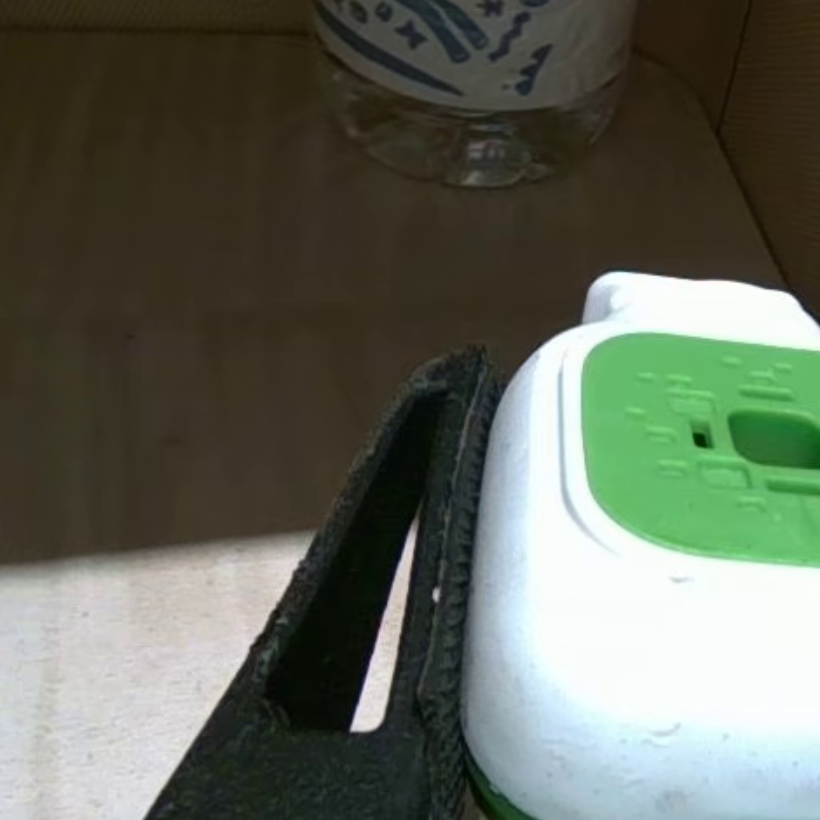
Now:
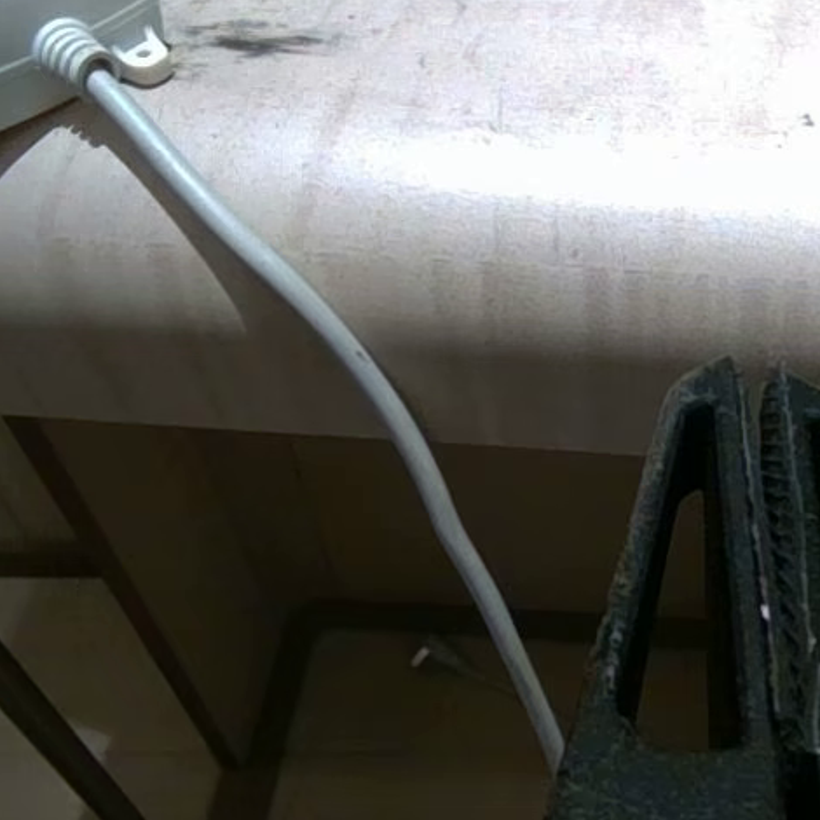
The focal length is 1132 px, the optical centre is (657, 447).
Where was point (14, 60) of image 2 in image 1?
out of view
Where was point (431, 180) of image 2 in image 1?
out of view
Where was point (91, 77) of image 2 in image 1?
out of view
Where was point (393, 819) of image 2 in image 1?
out of view
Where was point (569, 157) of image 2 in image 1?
out of view
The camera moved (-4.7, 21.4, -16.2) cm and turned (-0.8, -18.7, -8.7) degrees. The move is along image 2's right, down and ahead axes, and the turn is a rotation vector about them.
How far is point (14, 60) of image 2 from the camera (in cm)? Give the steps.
Match in image 1: out of view, so can't triangulate
Depth by eye ≈ 23.2 cm
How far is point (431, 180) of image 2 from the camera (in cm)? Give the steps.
Match in image 1: out of view, so can't triangulate
Depth by eye ≈ 24.0 cm
